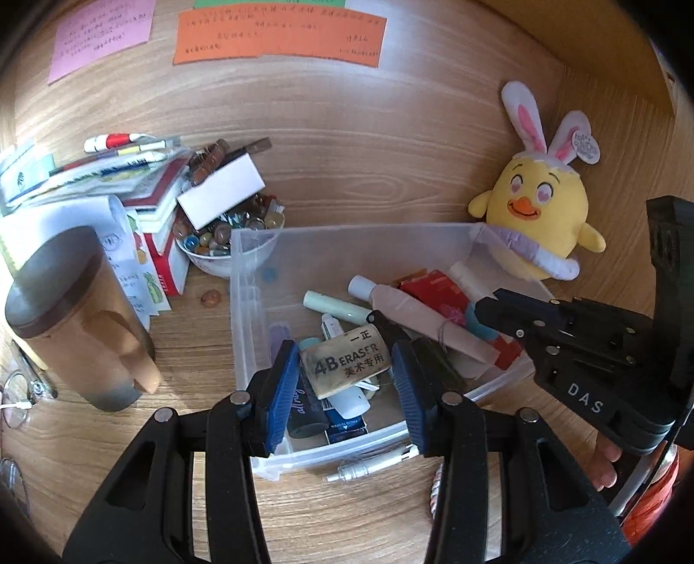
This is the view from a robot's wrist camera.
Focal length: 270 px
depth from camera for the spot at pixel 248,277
Looks like 21.5 cm.

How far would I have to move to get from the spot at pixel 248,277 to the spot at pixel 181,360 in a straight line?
About 9.2 cm, straight-line.

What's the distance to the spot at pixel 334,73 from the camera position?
About 21.0 cm.

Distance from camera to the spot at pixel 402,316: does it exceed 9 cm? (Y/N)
Y.

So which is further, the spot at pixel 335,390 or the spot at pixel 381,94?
Looks like the spot at pixel 381,94.

